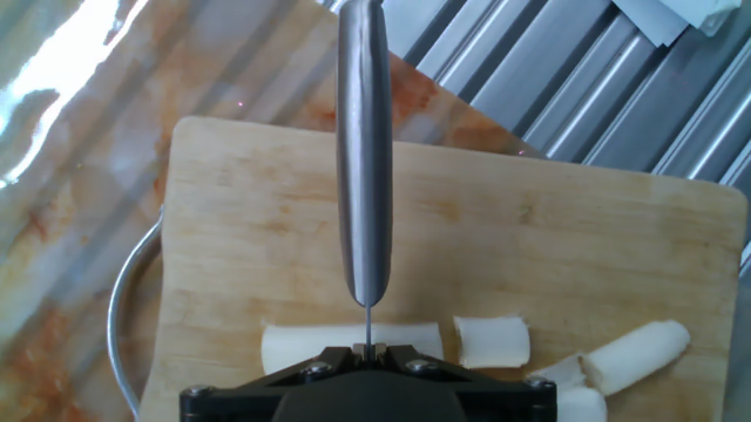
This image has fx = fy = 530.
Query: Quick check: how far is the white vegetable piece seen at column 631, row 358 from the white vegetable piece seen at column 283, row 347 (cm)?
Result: 18.9 centimetres
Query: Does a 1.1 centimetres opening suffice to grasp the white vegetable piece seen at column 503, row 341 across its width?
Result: no
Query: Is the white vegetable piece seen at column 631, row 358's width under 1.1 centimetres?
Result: no
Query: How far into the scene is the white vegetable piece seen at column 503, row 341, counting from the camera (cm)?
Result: 28.9 centimetres
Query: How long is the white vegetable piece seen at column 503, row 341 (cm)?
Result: 3.7 centimetres
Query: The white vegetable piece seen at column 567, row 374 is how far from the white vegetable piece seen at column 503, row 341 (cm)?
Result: 4.3 centimetres
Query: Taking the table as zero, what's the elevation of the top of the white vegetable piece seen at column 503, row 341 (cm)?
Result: 3.4 centimetres
